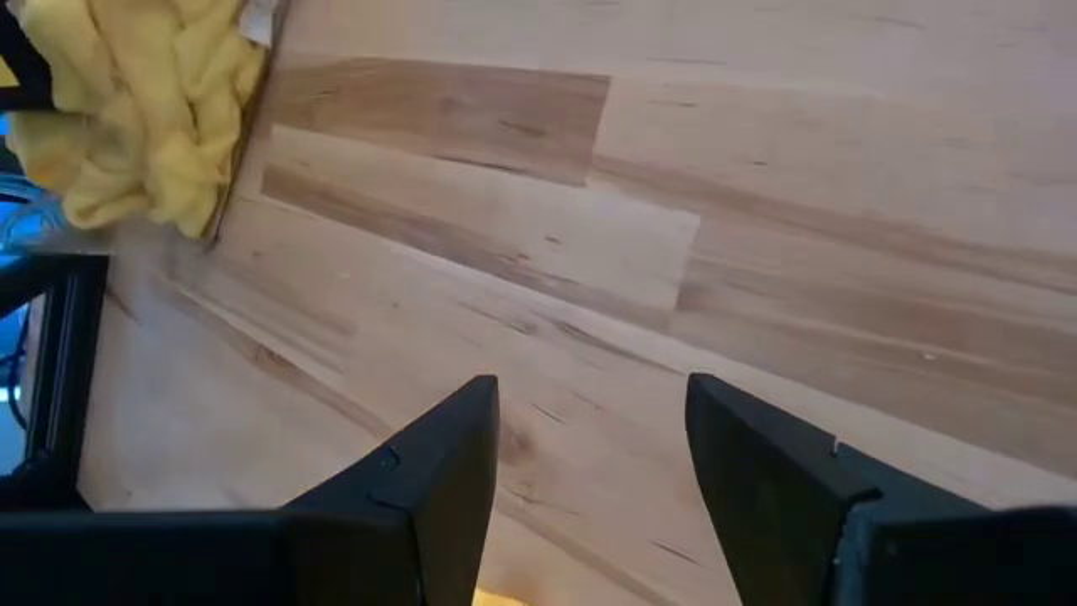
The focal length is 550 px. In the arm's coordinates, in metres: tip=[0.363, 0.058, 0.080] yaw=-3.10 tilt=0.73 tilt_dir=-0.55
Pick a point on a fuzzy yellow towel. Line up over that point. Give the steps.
Fuzzy yellow towel: at (155, 64)
Going straight down, the gripper lands at: (741, 365)
Offset right in the image ≈ -0.310 m
Offset up in the image ≈ 0.159 m
Image right, in the arm's axes = (cos(yaw), sin(yaw)) = (cos(-3.10), sin(-3.10)) = (-0.999, -0.042)
Image up, in the arm's axes = (-sin(yaw), cos(yaw)) = (0.042, -0.999)
Move = offset right × image right + offset up × image up = -0.310 × (-0.999, -0.042) + 0.159 × (0.042, -0.999) = (0.316, -0.146) m
Target = tip + move = (0.363, 0.058) + (0.316, -0.146) = (0.679, -0.088) m
Distance to move = √(0.316² + (-0.146)²) = 0.348 m
Lined up to begin with (within 0.02 m)? 0.348 ≥ 0.02, so no
